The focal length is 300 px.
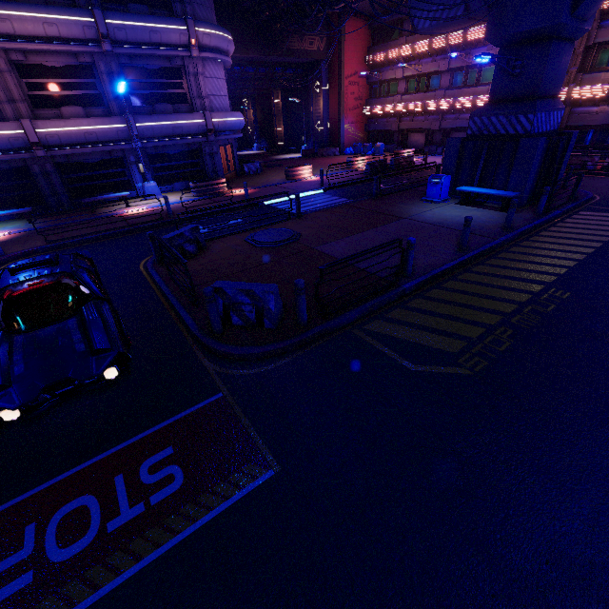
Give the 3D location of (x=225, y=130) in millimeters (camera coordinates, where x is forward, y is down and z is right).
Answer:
(21922, -12502, -5720)

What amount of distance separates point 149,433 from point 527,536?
5.13 metres

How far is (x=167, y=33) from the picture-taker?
17.7 m

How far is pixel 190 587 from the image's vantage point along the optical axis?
3.16 metres

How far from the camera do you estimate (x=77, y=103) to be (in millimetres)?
17500

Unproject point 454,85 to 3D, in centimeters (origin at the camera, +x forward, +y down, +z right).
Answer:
(2814, -2027, 1385)

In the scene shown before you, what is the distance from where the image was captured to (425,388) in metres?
5.23

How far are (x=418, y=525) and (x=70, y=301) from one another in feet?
22.0

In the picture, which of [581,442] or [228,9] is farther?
[228,9]

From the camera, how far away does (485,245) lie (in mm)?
10023

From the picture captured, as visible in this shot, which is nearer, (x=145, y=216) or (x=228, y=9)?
(x=145, y=216)

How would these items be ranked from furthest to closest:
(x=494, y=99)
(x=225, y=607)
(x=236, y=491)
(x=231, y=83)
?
(x=231, y=83)
(x=494, y=99)
(x=236, y=491)
(x=225, y=607)

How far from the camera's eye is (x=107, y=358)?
5.08m

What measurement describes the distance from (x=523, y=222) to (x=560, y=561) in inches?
468

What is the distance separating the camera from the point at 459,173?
15.0m

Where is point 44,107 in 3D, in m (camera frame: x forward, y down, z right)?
(16.78, -10.88, -14.34)

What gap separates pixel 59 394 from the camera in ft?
16.1

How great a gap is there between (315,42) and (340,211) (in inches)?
1106

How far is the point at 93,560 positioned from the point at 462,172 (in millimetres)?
17910

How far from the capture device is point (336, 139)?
3616cm

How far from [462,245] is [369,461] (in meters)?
7.87

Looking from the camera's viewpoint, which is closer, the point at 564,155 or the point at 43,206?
the point at 564,155

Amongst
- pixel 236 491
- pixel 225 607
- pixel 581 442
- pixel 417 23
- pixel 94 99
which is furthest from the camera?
pixel 94 99
